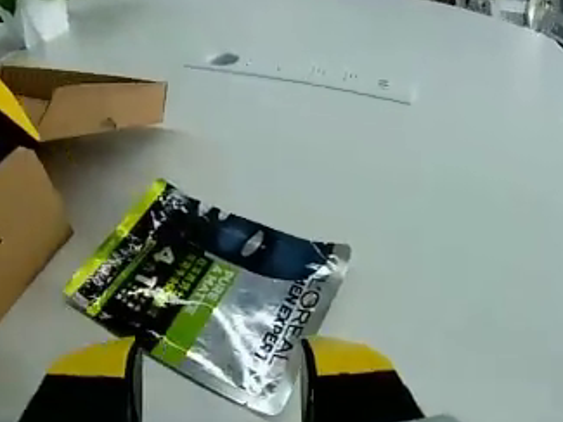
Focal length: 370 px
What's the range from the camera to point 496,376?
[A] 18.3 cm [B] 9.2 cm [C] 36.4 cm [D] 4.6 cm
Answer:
[A]
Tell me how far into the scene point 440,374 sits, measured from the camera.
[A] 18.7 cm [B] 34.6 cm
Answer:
[A]
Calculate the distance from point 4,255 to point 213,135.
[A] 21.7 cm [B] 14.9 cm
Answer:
[A]
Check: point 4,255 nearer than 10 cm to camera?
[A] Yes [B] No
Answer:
[B]
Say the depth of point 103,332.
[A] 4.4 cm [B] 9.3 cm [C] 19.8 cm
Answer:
[C]
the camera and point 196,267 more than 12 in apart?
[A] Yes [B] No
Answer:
[B]
